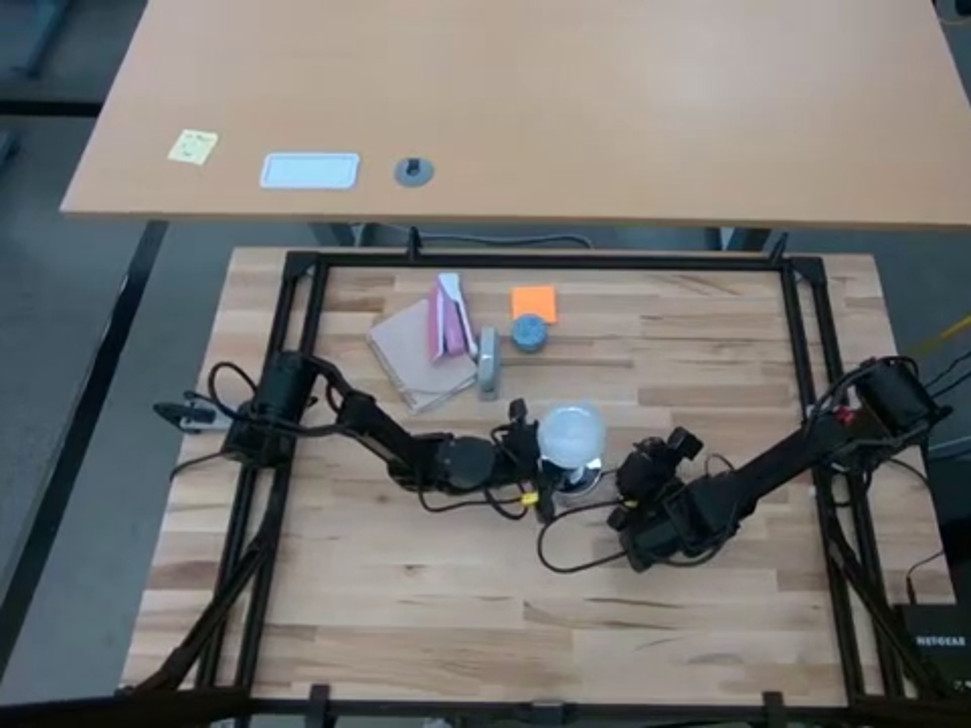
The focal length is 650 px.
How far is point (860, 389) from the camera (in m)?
0.702
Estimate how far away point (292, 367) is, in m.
0.715
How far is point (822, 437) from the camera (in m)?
0.682
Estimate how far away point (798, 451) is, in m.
0.706
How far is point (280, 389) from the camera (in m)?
0.703
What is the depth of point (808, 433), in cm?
69.4
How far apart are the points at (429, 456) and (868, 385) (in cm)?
56.3
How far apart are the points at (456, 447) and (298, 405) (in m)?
0.211
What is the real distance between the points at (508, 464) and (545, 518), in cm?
9.0
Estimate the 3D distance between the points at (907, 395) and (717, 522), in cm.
26.0
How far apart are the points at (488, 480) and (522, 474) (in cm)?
5.0
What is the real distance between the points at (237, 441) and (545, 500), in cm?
43.5
